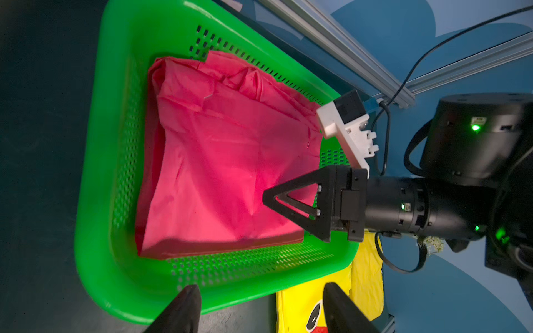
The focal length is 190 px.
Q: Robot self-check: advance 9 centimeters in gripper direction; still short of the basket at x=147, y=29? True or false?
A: True.
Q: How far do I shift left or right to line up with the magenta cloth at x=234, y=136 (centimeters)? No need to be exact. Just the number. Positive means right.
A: -4
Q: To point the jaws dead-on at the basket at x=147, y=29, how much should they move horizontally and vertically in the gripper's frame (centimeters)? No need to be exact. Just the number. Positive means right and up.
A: -11, 12
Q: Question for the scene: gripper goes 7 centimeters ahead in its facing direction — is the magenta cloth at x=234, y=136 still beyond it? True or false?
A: True.
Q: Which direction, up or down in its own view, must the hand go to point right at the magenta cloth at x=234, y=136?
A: up
